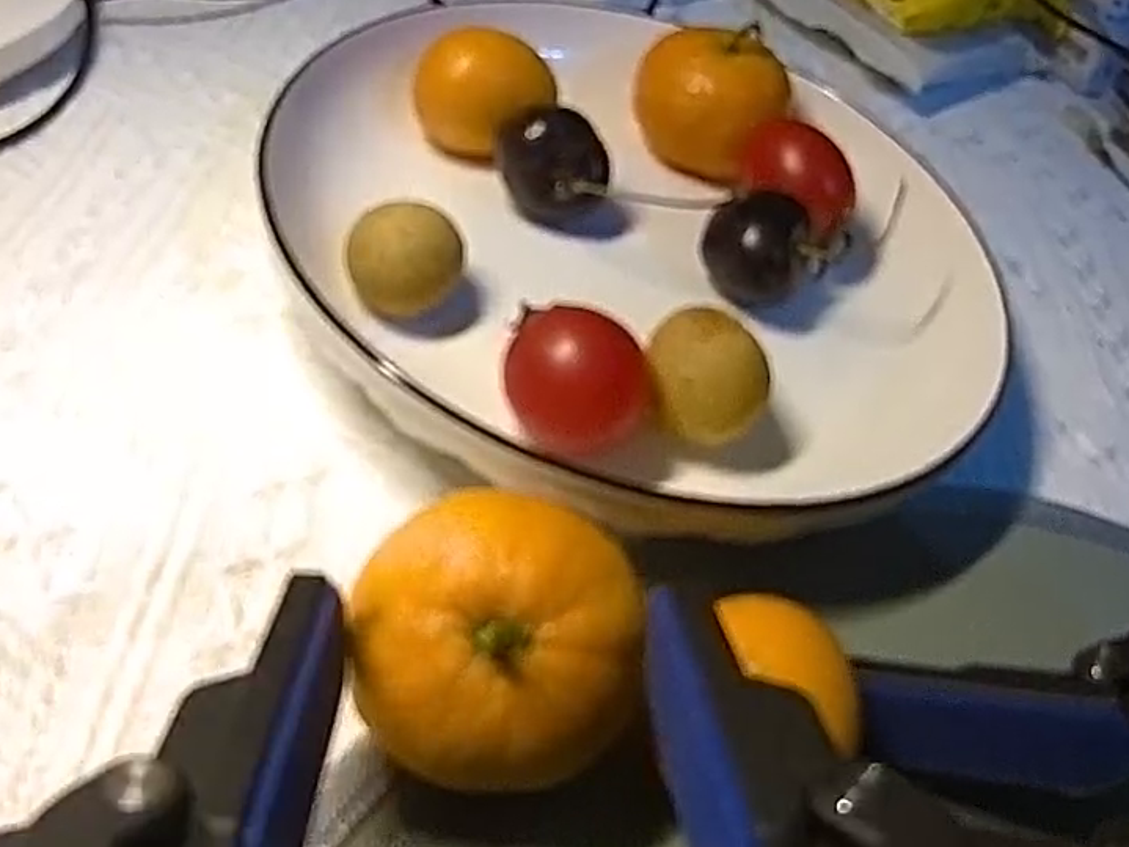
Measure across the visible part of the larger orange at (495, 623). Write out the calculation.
Physical size ≈ 4.0 cm
Endpoints: (495, 491), (495, 791)
Size in the image = 791 − 491 = 300 px
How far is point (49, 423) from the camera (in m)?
0.170
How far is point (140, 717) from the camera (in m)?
0.136
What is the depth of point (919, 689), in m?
0.134
